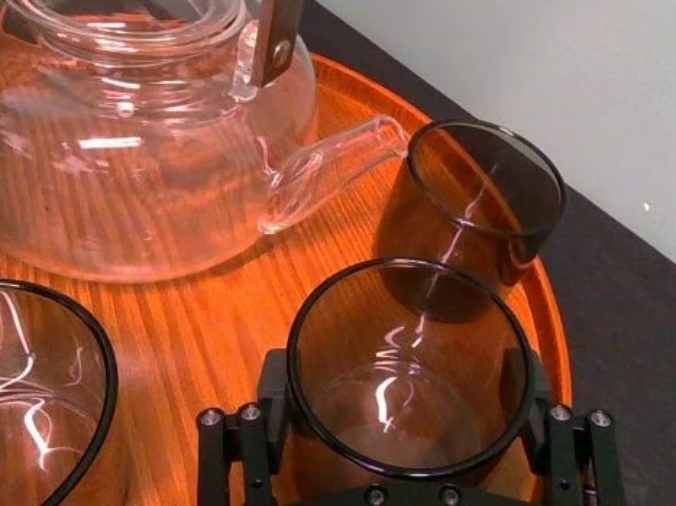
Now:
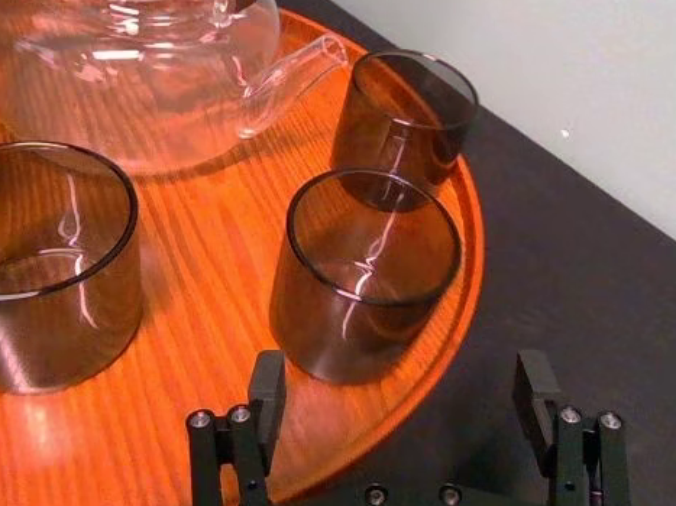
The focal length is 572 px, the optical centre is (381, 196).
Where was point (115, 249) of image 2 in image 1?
[79, 469]
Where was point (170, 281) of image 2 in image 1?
[170, 435]
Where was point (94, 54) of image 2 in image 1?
[80, 141]
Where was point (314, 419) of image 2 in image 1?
out of view
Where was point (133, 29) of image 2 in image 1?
[131, 108]
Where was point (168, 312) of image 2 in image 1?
[162, 489]
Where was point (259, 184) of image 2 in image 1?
[284, 282]
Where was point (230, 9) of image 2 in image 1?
[256, 80]
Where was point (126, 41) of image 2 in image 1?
[122, 122]
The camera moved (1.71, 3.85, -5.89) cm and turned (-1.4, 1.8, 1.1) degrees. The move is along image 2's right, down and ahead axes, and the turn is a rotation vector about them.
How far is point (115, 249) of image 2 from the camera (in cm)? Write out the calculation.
In image 1: (79, 469)
Lens distortion: small
Corrected for the turn = (79, 469) rotated by (1.4, -1.8, -1.1) degrees = (65, 462)
Parallax in y = 462 - 249 = 213 px
Pixels from centre = 462 - 196 = 266 px
Depth = (focal length * move down - pixels from centre * move ahead) / parallax = (572 * 3.85 - 266 * (-5.89)) / 213 = (2202.2 - (-1566.74)) / 213 = 3768.94 / 213 = 17.7 cm
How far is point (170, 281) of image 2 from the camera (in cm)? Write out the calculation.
In image 1: (170, 435)
Lens distortion: small
Corrected for the turn = (170, 435) rotated by (1.4, -1.8, -1.1) degrees = (156, 426)
Parallax in y = 426 - 281 = 145 px
Pixels from centre = 426 - 196 = 230 px
Depth = (focal length * move down - pixels from centre * move ahead) / parallax = (572 * 3.85 - 230 * (-5.89)) / 145 = (2202.2 - (-1354.7)) / 145 = 3556.9 / 145 = 24.5 cm
